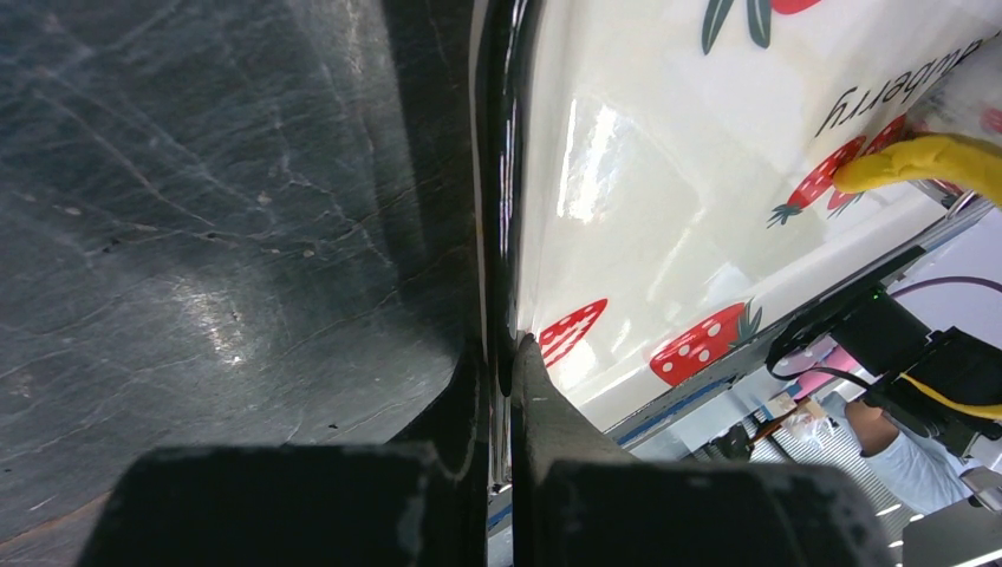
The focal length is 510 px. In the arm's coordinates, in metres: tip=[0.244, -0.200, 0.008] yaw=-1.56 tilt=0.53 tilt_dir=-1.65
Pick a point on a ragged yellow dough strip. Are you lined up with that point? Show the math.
Ragged yellow dough strip: pixel (955, 158)
Spot straight below the gripper: (496, 340)
Offset right in the picture ≈ 0.171 m
Offset up in the picture ≈ 0.016 m
Picture right, in the arm's axes = (cos(yaw), sin(yaw)) = (cos(-1.56), sin(-1.56)) = (0.011, -1.000)
Picture up, in the arm's axes = (-sin(yaw), cos(yaw)) = (1.000, 0.011)
Move = offset right · picture right + offset up · picture up = 0.171 · (0.011, -1.000) + 0.016 · (1.000, 0.011) = (0.018, -0.171) m
New position = tip + move = (0.244, -0.200) + (0.018, -0.171) = (0.262, -0.371) m
Length of the move = √(0.018² + (-0.171)²) = 0.172 m
Lined up (within 0.02 m)? 0.172 ≥ 0.02, so no
